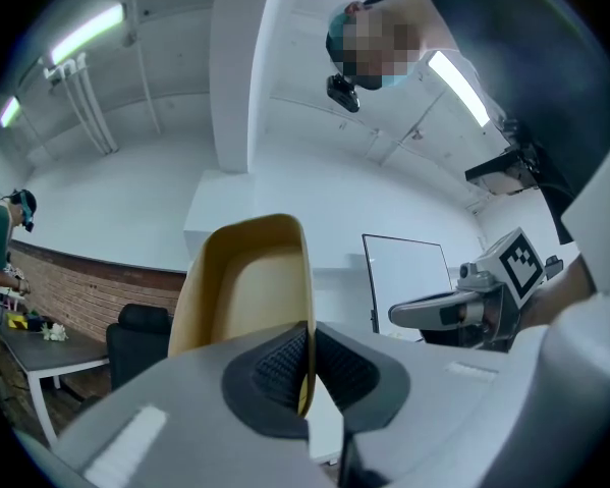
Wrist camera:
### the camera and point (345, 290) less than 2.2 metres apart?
Yes

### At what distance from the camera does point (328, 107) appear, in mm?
1330 millimetres

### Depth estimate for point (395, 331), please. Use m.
0.83 metres

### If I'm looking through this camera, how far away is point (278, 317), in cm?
14 centimetres

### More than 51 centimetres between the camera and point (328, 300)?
Yes

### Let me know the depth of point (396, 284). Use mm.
1006 millimetres

